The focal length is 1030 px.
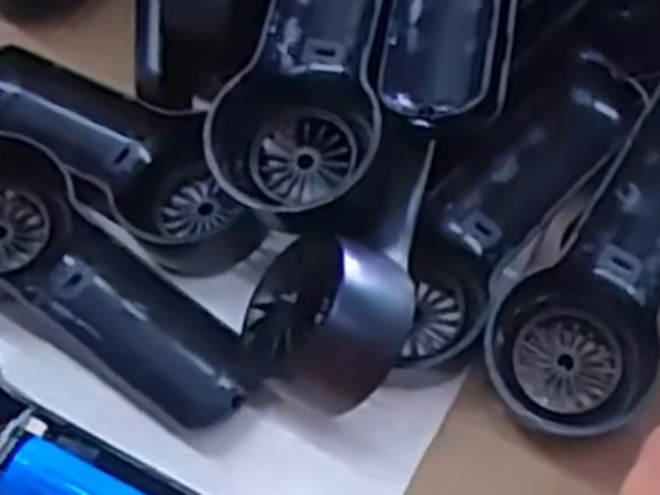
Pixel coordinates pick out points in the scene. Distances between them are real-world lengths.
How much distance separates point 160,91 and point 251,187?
0.223ft

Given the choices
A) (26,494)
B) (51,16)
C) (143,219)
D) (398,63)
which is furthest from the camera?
(51,16)

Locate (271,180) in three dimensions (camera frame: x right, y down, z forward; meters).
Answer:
(-0.022, -0.025, 0.390)

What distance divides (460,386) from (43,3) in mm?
265

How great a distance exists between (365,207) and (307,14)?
7.8 centimetres

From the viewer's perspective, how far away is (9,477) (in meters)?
0.346

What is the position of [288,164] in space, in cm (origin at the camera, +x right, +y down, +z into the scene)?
(-1.5, -3.1, 39.1)

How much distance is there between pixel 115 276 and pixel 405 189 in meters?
0.117

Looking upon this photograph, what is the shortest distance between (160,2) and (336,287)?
16.8 cm

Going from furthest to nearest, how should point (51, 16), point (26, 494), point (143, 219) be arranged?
point (51, 16), point (143, 219), point (26, 494)

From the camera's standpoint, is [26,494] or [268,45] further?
[268,45]

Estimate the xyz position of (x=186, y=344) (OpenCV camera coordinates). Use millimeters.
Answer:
(-54, 36, 393)

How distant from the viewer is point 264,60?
1.250 ft

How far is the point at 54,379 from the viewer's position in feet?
1.270

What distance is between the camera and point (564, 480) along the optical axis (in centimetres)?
36.1

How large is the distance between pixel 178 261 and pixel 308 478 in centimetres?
10.0

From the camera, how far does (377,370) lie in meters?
0.353

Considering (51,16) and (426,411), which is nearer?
(426,411)

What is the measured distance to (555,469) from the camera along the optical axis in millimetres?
364

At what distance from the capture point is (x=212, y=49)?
1.389ft

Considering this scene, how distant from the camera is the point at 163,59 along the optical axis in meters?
0.425

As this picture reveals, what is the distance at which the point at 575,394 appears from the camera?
378mm

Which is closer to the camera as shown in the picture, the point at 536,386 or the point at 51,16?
the point at 536,386
